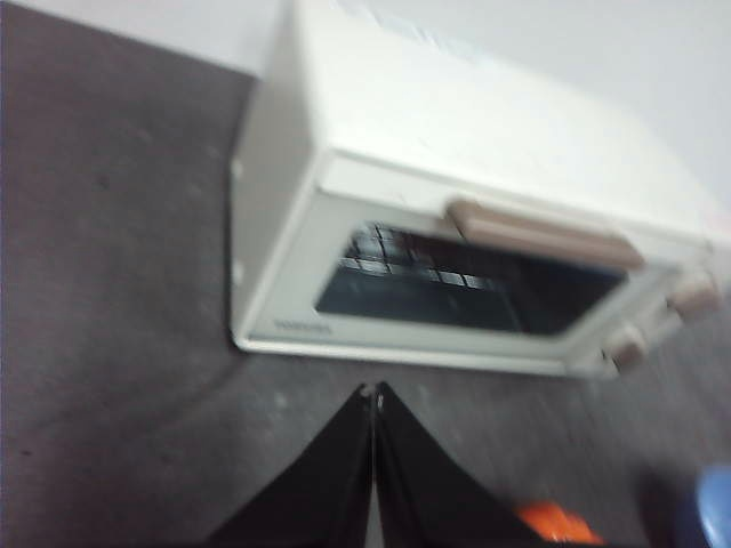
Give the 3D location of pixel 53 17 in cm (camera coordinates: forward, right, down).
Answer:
(58.4, -36.1, -29.0)

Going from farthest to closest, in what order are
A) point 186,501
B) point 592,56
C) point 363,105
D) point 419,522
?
point 592,56, point 186,501, point 363,105, point 419,522

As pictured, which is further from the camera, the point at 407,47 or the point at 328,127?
the point at 407,47

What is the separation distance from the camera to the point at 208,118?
1.886 ft

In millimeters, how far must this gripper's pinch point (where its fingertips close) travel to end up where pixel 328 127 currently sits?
158

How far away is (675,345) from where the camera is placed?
2.170ft

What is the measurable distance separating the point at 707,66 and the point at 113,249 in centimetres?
77.7

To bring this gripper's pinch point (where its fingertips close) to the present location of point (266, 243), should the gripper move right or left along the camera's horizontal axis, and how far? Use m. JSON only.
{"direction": "left", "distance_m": 0.064}

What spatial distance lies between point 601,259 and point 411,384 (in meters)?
0.192

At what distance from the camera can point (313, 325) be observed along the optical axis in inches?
14.18

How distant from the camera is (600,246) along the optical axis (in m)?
0.313

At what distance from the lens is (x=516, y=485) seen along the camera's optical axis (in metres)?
0.411

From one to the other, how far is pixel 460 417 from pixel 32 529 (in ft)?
0.985

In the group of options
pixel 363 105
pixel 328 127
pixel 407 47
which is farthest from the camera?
pixel 407 47

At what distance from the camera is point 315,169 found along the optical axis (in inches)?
10.13

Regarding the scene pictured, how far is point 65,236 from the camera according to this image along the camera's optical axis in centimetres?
39.6

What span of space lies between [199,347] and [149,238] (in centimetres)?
11.3

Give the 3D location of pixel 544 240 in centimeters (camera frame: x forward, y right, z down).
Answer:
(29.2, 9.6, -1.9)

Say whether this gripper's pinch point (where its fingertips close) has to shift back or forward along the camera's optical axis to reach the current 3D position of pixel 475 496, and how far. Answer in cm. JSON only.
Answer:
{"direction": "back", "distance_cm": 5.9}

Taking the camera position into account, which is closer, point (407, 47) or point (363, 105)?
point (363, 105)

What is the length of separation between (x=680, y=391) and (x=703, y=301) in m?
0.242

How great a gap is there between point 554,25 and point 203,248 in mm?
515

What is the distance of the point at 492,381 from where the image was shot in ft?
1.571

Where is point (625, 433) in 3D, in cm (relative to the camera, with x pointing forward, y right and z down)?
(50.7, 24.4, 15.4)

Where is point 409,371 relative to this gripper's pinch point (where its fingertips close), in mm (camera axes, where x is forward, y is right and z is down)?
(312, 30, 56)

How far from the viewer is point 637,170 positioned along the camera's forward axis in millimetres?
402
